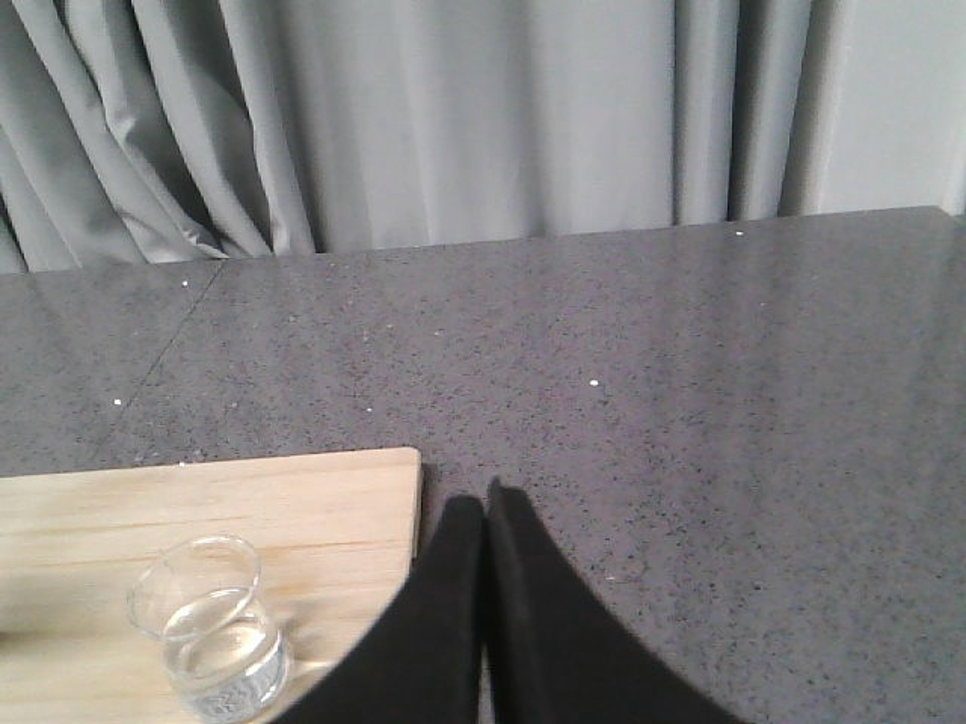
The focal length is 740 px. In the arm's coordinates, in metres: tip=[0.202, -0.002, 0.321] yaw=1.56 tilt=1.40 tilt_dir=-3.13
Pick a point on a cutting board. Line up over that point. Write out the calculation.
Cutting board: pixel (326, 519)
Where the gripper would land: below the image
Offset right in the image: about -0.105 m
Offset up in the image: about 0.205 m
Image right, in the arm's axes = (cos(yaw), sin(yaw)) = (cos(1.56), sin(1.56)) = (0.011, 1.000)
Image up, in the arm's axes = (-sin(yaw), cos(yaw)) = (-1.000, 0.011)
Move = offset right * image right + offset up * image up = -0.105 * (0.011, 1.000) + 0.205 * (-1.000, 0.011) = (-0.206, -0.103) m
Goal = tip + move = (0.202, -0.002) + (-0.206, -0.103) = (-0.004, -0.105) m
Distance to move = sqrt((-0.206)^2 + (-0.103)^2) = 0.230 m
Lined up before moving (within 0.02 m)? 0.230 >= 0.02, so no
